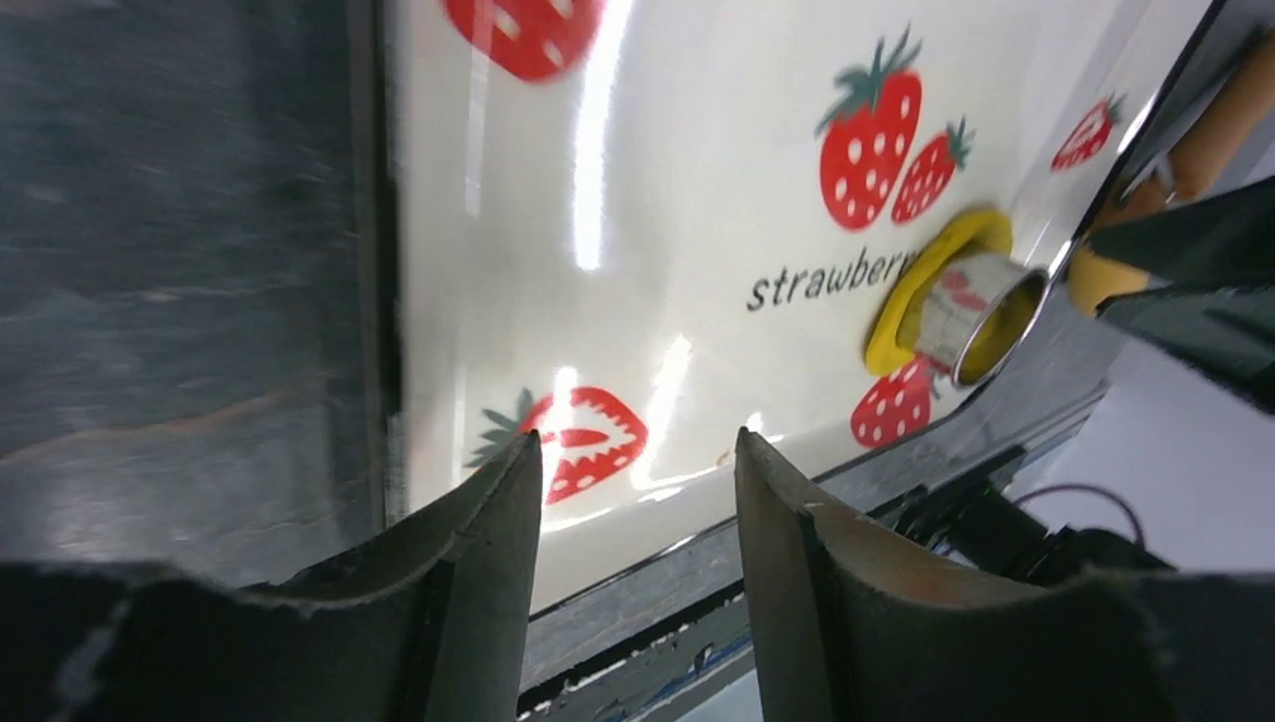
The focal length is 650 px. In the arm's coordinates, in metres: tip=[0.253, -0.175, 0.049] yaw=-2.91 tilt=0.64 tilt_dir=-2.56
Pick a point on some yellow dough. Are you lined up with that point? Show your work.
Yellow dough: pixel (981, 232)
Going straight down, the gripper lands at: (551, 354)
Error right in the image ~ 0.203 m
Error up in the image ~ -0.021 m (measured parallel to the ground, though from here the point appears above the landing spot)
Image right, in the arm's axes = (cos(yaw), sin(yaw)) = (cos(-2.91), sin(-2.91)) = (-0.973, -0.230)
Image up, in the arm's axes = (-sin(yaw), cos(yaw)) = (0.230, -0.973)
Move = error right * image right + error up * image up = 0.203 * (-0.973, -0.230) + (-0.021) * (0.230, -0.973) = (-0.202, -0.026) m
New position = tip + move = (0.253, -0.175) + (-0.202, -0.026) = (0.051, -0.201) m
Length of the move = sqrt((-0.202)**2 + (-0.026)**2) = 0.204 m
Lined up (within 0.02 m)? 0.204 >= 0.02, so no
